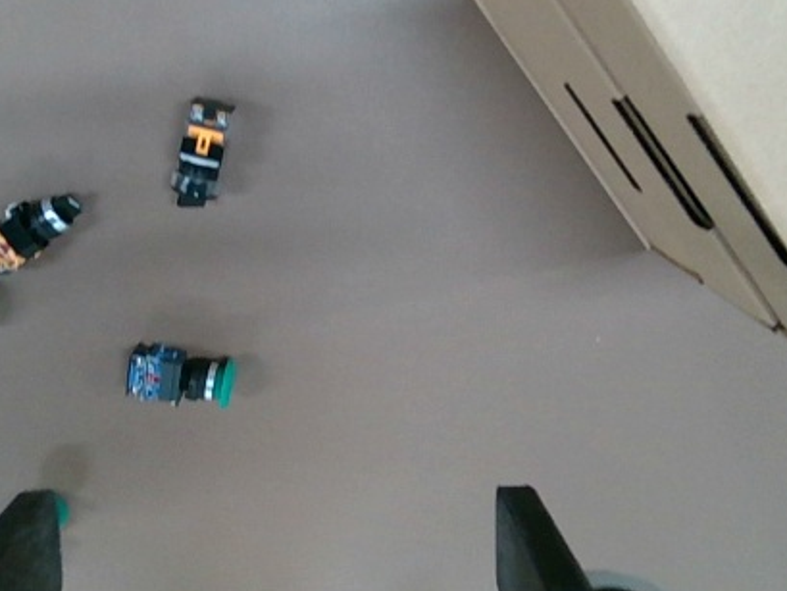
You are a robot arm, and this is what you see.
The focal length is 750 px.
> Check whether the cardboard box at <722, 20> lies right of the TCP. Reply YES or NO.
YES
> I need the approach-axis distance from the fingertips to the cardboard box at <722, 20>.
Around 13.2 centimetres
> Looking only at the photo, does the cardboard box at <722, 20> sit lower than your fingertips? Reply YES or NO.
NO
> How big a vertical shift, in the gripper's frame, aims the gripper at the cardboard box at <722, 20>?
12.5 centimetres up
